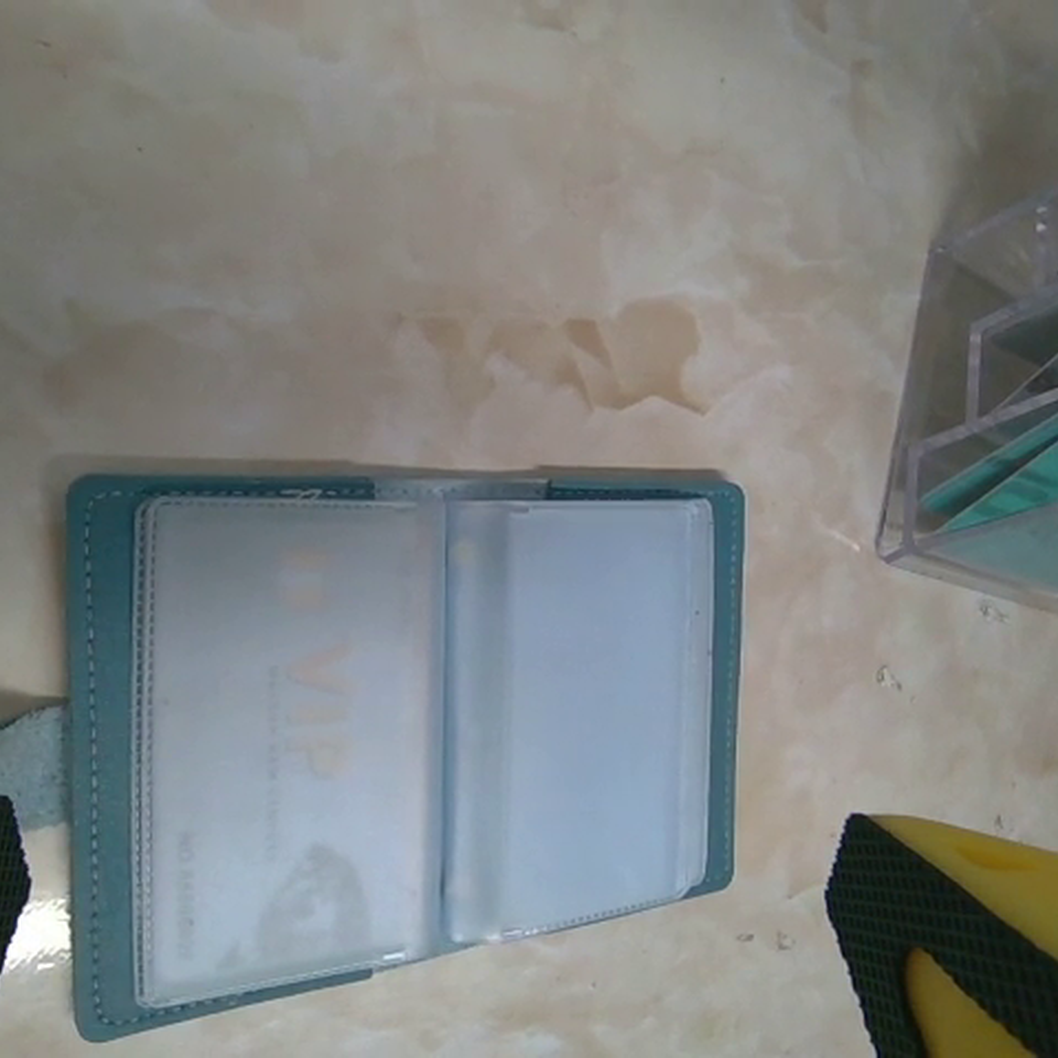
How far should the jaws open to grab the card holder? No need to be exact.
0.10m.
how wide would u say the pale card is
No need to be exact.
0.06m.
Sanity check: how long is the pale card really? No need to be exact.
0.09m.
